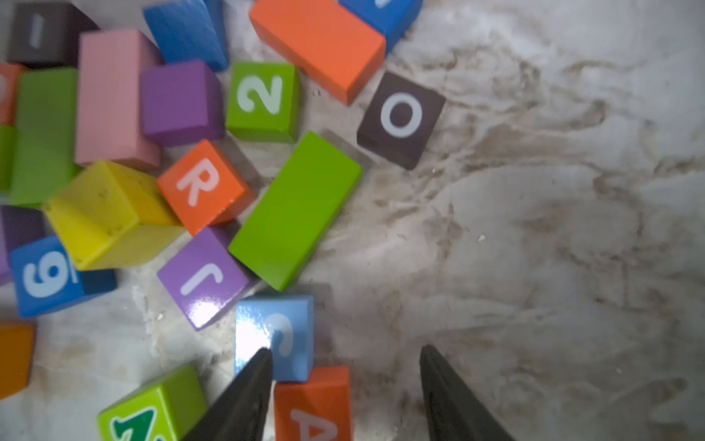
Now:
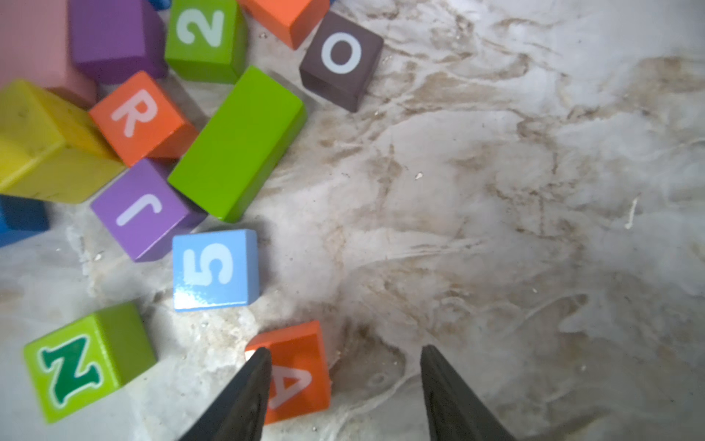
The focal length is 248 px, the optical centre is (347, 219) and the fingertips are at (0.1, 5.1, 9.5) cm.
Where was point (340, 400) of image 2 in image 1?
out of view
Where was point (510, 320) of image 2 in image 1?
[590, 404]
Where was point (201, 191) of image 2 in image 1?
[260, 261]
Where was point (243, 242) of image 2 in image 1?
[305, 313]
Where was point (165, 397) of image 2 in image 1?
out of view
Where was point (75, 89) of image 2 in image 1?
[143, 158]
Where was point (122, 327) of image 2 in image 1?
[184, 396]
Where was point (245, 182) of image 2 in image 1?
[303, 251]
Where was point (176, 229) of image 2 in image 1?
[236, 297]
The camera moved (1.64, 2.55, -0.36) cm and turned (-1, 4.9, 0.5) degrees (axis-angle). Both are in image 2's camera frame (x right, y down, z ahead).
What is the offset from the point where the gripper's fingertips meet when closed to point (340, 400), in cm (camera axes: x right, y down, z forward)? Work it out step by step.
Same point in image 1: out of view, so can't triangulate
Depth by eye: about 11.2 cm
Right of the camera: about -0.3 cm
Down from the camera: about 7.6 cm
From the fingertips = (right, down, depth) - fingertips = (-0.3, 7.6, 11.2) - (0.1, 5.1, 9.5) = (-0.4, 2.5, 1.7) cm
Is that point where the fingertips would close? no
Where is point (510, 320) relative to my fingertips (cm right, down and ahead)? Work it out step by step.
Same point in image 1: (590, 404)
Lens distortion: small
With the camera's turn undone = (590, 404) rotated by (1, -4.9, -0.5) degrees = (550, 382)
Shift in y = 382 - 320 = 62 px
Pixels from centre = 382 - 219 = 163 px
Depth = (focal length * move down - pixels from centre * move ahead) / shift = (248 * 2.55 - 163 * (-0.36)) / 62 = (632.4 - (-58.68)) / 62 = 691.08 / 62 = 11.1 cm
Right of the camera: about 7.3 cm
Down from the camera: about 4.2 cm
From the fingertips = (right, down, depth) - fingertips = (7.3, 4.2, 11.1) - (0.1, 5.1, 9.5) = (7.2, -0.9, 1.6) cm
Is that point where the fingertips would close? no
